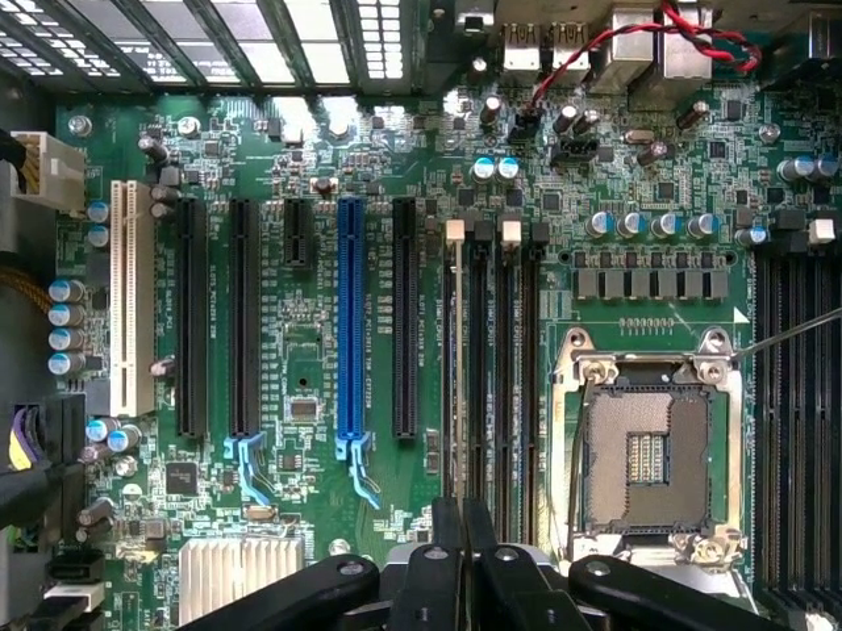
The real-world width of the bare CPU socket is close to 4.8 centimetres.
From the look of it, the bare CPU socket is 20.4 centimetres from the camera.
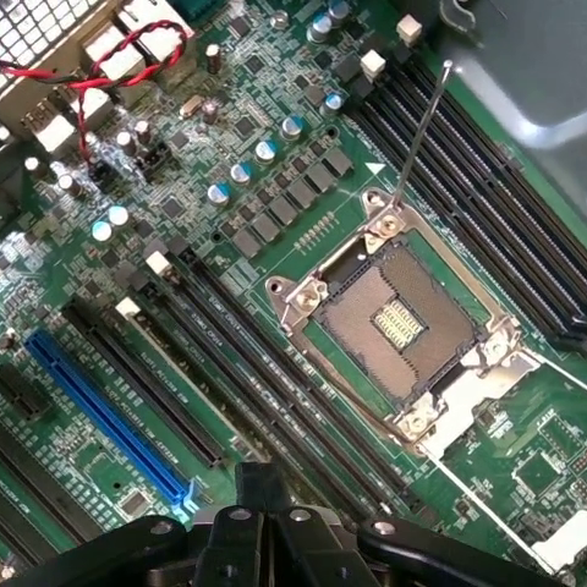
The real-world width of the CPU socket is close to 8.7 centimetres.
From the look of it, the motherboard is 19.8 centimetres from the camera.
